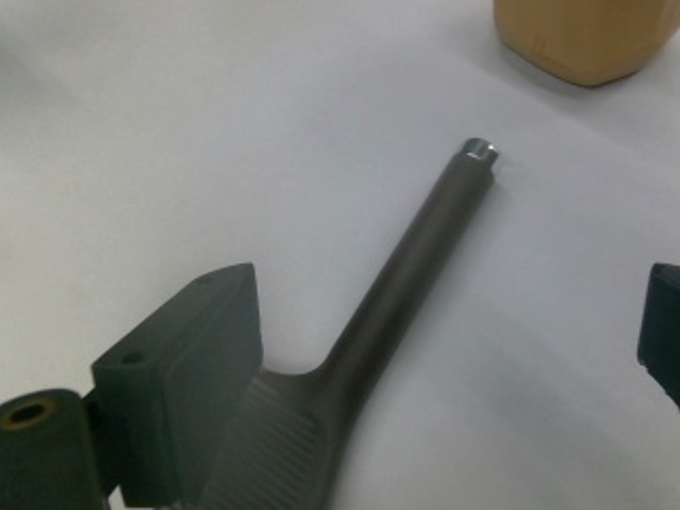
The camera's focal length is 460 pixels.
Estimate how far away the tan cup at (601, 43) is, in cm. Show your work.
True size: about 6.8 cm
Endpoints: (504, 43), (666, 43)
Size in the image = 666 - 504 = 162 px
Distance = focal length * true size / size in the image = 460 * 6.8 / 162 = 19.3 cm
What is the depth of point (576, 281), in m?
0.17
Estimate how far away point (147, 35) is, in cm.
25.6
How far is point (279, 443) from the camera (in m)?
0.15
